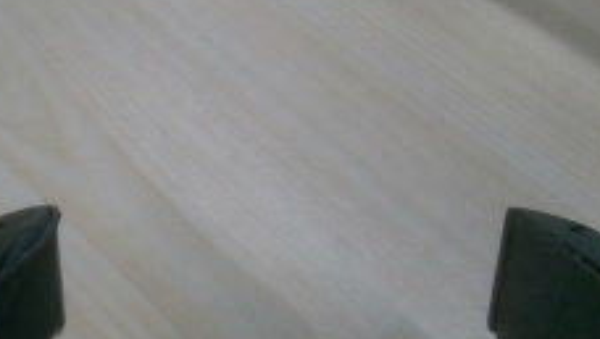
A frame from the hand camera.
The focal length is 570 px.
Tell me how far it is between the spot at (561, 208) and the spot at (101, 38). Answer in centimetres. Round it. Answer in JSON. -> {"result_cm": 13}
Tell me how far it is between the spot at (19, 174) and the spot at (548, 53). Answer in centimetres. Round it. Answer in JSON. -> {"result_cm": 14}
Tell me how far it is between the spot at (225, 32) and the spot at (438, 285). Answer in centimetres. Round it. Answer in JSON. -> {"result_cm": 9}
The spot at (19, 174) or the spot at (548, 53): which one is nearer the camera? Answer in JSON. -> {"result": "spot at (19, 174)"}
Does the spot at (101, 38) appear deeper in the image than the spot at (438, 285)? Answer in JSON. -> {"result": true}
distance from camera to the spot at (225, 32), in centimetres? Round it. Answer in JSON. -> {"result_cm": 16}
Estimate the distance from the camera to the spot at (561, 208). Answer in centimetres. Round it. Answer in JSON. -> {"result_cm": 15}
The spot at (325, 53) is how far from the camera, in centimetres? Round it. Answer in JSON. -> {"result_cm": 16}
